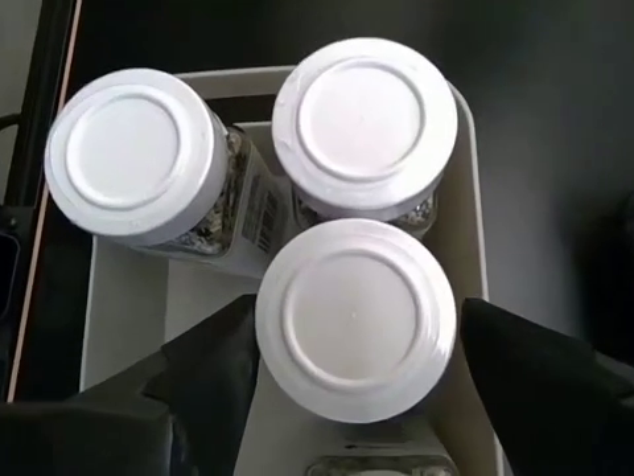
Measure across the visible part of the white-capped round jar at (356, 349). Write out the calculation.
Real size ≈ 4.6 cm
Edges: (356, 220), (356, 422)
Apparent size = 422 − 220 = 202 px
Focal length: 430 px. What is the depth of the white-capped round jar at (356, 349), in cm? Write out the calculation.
Distance = focal length × real size ÷ apparent size = 430 × 4.6 ÷ 202 = 9.8 cm
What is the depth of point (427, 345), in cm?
9.8
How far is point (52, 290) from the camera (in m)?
0.225
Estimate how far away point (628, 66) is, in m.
0.221
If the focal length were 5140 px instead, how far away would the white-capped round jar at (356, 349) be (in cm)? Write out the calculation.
Distance = focal length × real size ÷ apparent size = 5140 × 4.6 ÷ 202 = 117.0 cm
